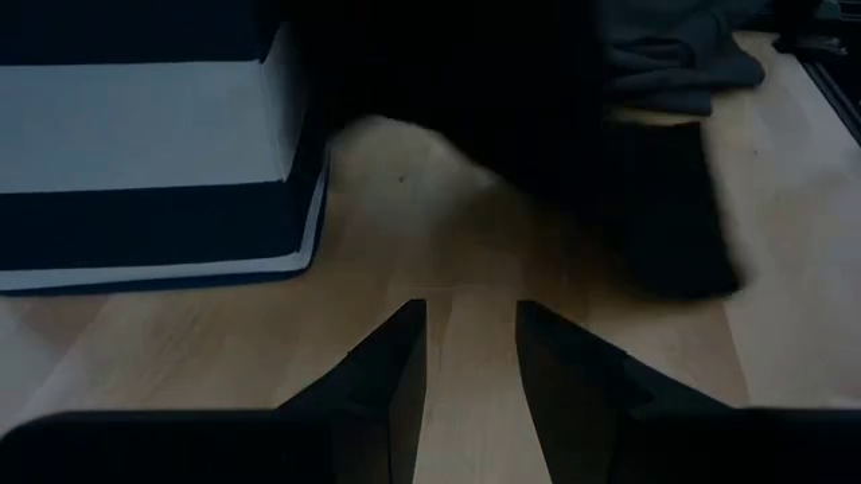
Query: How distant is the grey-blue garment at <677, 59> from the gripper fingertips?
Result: It measures 439 millimetres.
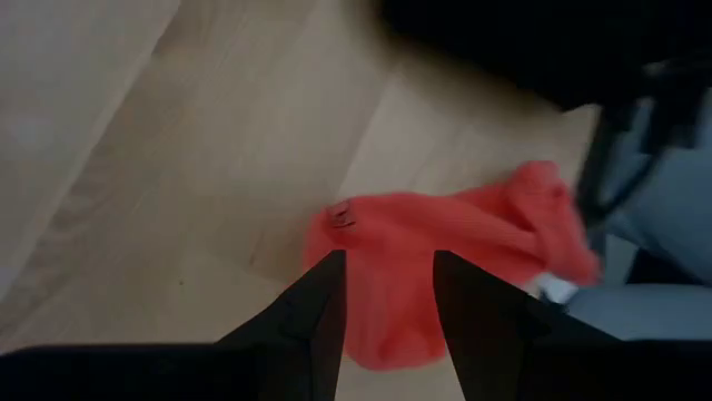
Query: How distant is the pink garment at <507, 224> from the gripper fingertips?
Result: It measures 63 millimetres.
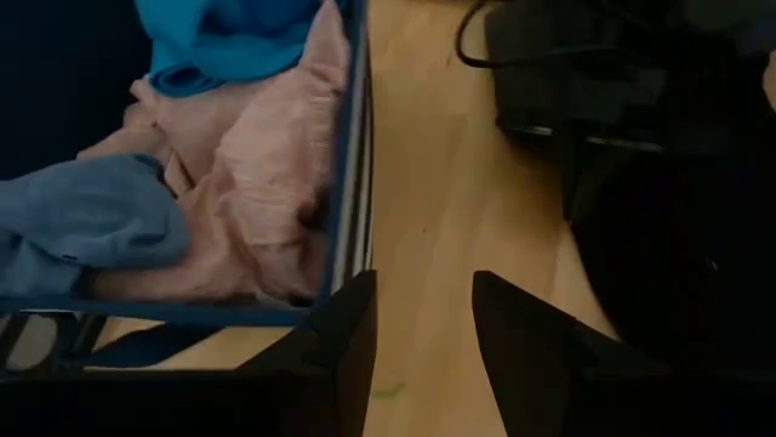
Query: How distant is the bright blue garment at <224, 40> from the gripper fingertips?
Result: It measures 257 millimetres.
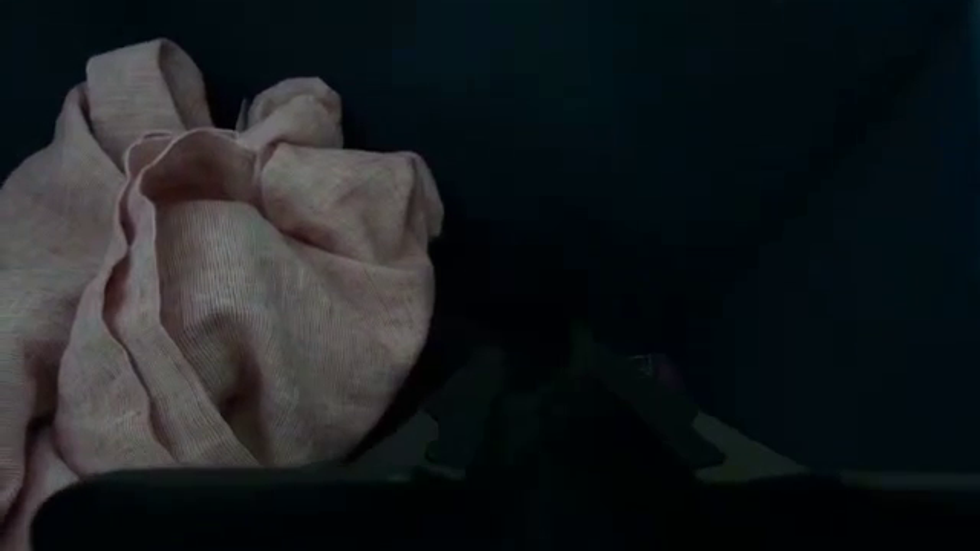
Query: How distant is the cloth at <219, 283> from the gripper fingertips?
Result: It measures 117 millimetres.
